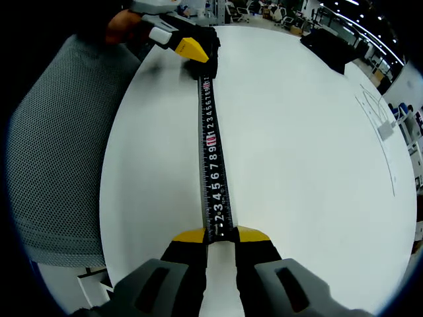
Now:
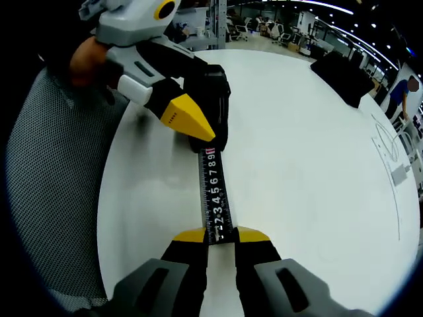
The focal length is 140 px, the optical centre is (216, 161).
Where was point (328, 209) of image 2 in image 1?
[306, 124]
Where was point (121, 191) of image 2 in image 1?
[136, 109]
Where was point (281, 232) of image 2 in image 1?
[262, 128]
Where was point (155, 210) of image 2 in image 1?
[163, 114]
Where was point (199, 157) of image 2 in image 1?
[199, 82]
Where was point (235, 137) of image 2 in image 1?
[226, 74]
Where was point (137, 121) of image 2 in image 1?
[150, 71]
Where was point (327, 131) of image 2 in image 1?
[305, 79]
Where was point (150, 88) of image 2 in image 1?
[170, 33]
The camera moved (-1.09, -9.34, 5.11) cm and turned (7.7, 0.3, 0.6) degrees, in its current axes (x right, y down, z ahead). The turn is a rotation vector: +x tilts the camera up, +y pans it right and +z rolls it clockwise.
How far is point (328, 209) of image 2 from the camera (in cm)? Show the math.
In image 1: (306, 124)
Lens distortion: too large to triangulate
Estimated depth ≈ 12.8 cm
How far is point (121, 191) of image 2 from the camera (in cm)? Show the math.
In image 1: (136, 109)
Lens distortion: too large to triangulate
Estimated depth ≈ 14.5 cm
